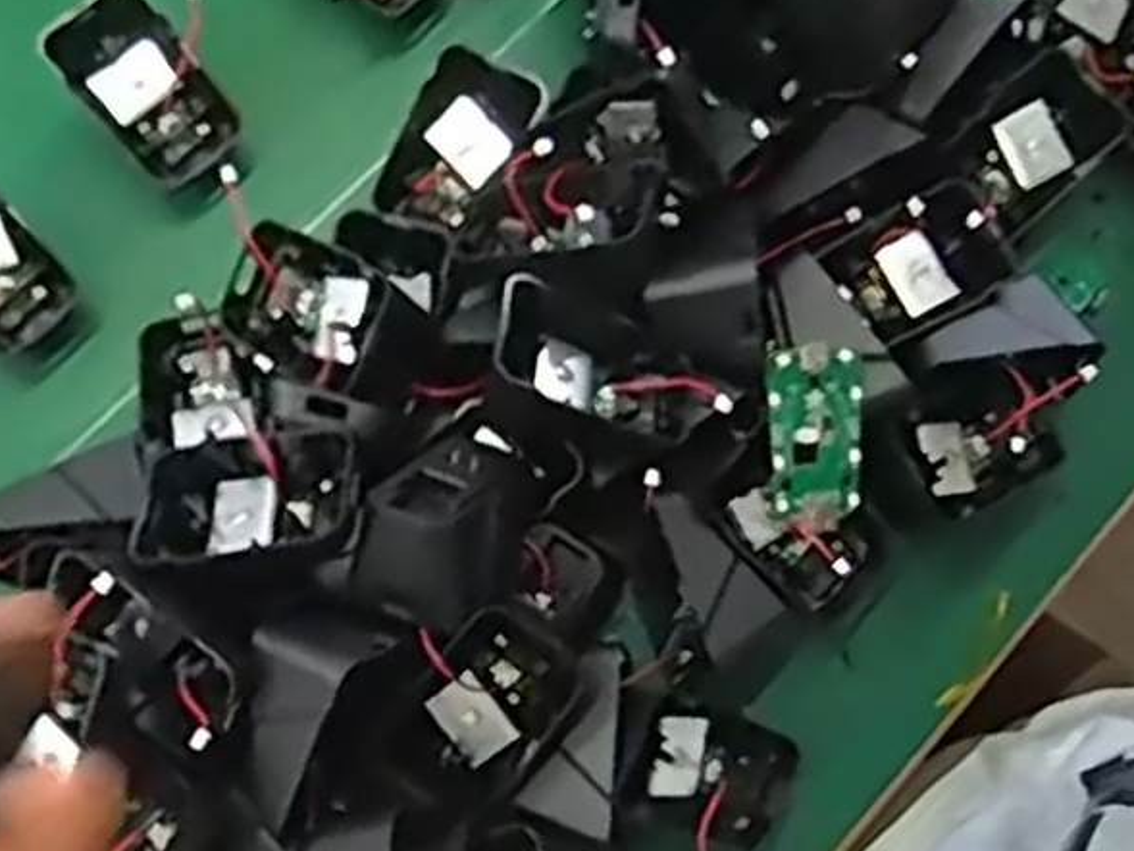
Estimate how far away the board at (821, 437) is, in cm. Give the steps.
Edges: (818, 343), (813, 530)
True size ~ 6.4 cm
Apparent size = sqrt((818 - 813)**2 + (530 - 343)**2) = 187 px
Focal length ~ 1290 px
Distance from the camera = focal length * true size / apparent size = 1290 * 6.4 / 187 = 44.1 cm
